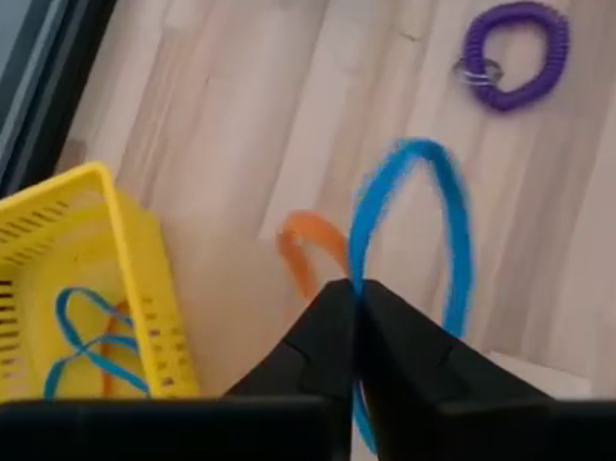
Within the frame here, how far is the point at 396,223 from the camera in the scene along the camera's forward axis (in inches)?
9.18

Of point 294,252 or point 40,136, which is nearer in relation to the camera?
point 294,252

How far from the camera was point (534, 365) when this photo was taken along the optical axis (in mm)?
210

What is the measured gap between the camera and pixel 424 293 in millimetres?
225

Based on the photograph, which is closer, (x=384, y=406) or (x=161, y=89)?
(x=384, y=406)

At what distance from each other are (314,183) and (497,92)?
96mm

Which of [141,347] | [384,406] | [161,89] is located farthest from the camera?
[161,89]

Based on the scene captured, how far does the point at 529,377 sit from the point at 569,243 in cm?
6.0

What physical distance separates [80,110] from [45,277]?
98mm

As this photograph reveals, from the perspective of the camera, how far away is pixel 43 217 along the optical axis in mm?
233

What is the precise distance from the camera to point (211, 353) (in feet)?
0.802

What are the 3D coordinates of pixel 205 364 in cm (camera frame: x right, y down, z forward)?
(-5.0, 6.5, 24.4)

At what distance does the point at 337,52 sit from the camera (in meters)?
0.254

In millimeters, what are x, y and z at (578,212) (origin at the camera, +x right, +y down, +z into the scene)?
(118, -8, 215)

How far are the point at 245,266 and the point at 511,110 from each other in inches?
5.80

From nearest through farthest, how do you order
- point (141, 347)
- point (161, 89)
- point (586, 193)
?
1. point (141, 347)
2. point (586, 193)
3. point (161, 89)

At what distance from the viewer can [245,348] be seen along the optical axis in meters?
0.241

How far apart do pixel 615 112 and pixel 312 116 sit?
0.139m

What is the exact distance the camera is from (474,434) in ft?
0.156

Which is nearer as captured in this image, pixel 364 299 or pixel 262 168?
pixel 364 299

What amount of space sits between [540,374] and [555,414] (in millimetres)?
197

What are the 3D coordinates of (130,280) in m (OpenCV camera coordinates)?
(-0.071, 0.020, 0.199)

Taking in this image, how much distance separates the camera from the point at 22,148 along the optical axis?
0.893ft
